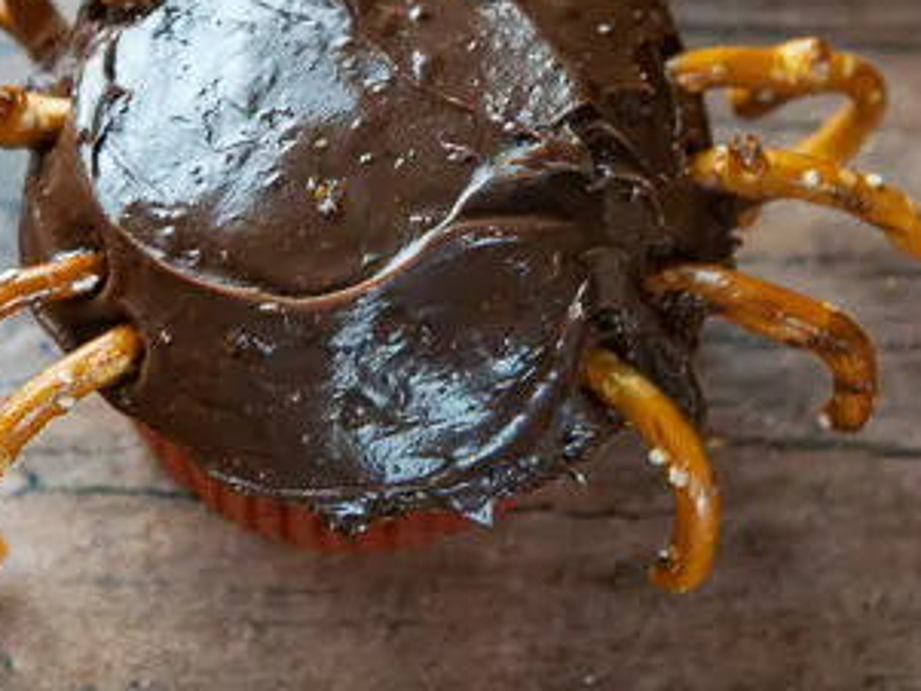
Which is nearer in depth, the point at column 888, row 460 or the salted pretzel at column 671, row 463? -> The salted pretzel at column 671, row 463 is in front.
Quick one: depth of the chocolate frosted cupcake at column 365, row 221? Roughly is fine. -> Close to 31 cm.
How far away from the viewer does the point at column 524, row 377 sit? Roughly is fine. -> Its depth is about 32 cm.
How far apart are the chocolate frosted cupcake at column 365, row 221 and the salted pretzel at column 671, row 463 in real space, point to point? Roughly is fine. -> Close to 4 cm.
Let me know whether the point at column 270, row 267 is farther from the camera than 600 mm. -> No
